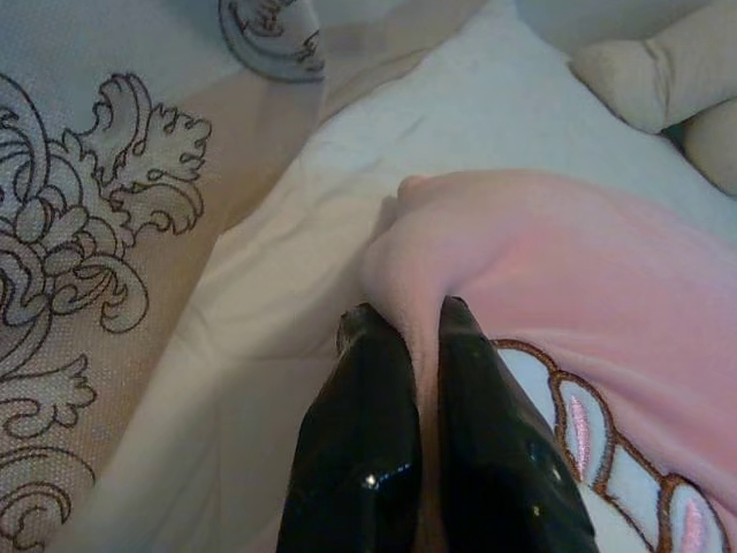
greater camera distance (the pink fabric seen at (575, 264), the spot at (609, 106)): The spot at (609, 106).
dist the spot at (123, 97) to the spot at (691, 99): 41.4 in.
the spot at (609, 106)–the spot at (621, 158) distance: 6.2 in.
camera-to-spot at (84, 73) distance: 6.0 in.
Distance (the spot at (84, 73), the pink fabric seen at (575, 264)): 6.6 in.
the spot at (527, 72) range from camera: 32.4 in.
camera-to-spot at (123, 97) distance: 6.7 in.
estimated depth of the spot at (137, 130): 7.1 in.
